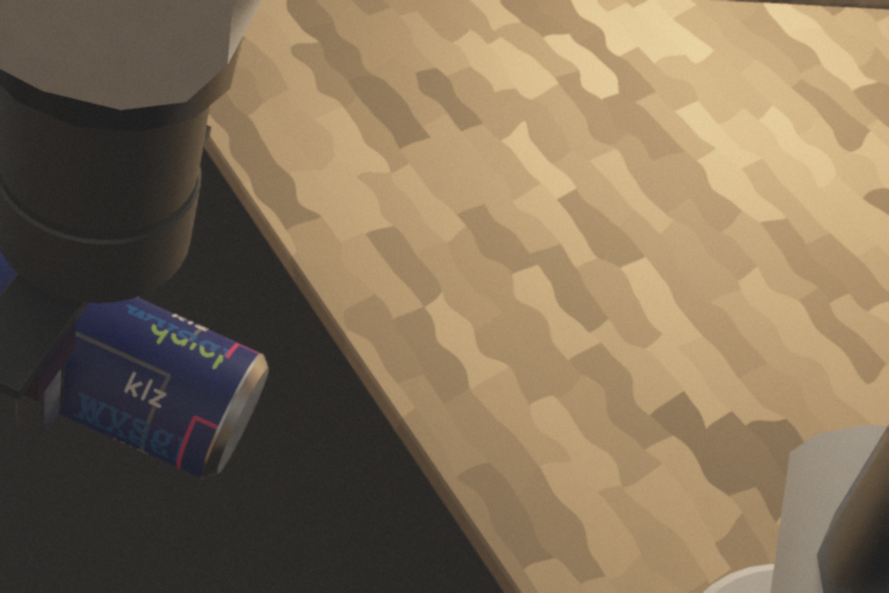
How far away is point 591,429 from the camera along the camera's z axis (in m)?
0.631

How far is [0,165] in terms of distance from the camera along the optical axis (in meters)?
0.327

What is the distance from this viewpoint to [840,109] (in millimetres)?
758

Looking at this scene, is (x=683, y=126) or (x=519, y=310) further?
(x=683, y=126)

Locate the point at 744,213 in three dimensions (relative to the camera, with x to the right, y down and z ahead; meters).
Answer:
(0.194, -0.054, 0.711)

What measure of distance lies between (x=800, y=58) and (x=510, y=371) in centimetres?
33.1

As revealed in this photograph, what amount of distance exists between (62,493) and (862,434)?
1189 millimetres

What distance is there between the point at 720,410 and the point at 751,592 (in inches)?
4.80

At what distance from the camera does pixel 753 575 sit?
1.805 ft

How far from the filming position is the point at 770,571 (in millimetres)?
551

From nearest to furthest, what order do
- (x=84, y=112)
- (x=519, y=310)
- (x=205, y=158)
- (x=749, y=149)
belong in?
(x=84, y=112) → (x=519, y=310) → (x=749, y=149) → (x=205, y=158)

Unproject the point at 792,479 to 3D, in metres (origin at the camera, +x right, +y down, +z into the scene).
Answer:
(0.136, 0.071, 0.428)

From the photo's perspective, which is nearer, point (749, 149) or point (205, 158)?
point (749, 149)

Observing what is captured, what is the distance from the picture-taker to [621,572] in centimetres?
58.7

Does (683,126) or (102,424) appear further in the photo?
(683,126)

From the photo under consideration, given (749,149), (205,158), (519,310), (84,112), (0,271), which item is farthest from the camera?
(205,158)

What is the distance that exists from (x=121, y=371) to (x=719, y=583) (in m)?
0.318

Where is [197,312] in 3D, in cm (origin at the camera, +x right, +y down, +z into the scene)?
(-34.4, 2.3, 152.8)

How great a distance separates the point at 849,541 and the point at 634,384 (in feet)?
0.978

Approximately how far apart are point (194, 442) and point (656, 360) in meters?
0.331

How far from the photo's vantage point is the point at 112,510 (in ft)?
4.514

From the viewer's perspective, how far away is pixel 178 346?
0.411 m

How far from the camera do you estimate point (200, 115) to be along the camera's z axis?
0.315 metres
